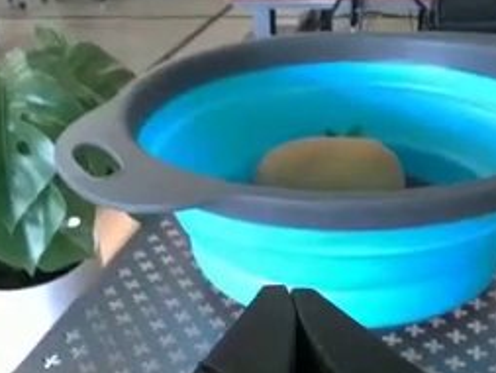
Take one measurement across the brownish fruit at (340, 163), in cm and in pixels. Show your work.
Real size ≈ 6.3 cm
Opposite edges: (259, 163), (400, 163)
Size in pixels = 400 - 259 = 141 px
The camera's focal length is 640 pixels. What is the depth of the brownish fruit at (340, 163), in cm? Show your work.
Depth = focal length × real size / size in pixels = 640 × 6.3 / 141 = 28.6 cm
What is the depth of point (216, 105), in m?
0.334
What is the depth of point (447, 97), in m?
0.322
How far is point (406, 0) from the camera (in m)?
1.672
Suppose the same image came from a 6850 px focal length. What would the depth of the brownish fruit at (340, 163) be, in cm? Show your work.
Depth = focal length × real size / size in pixels = 6850 × 6.3 / 141 = 306.1 cm
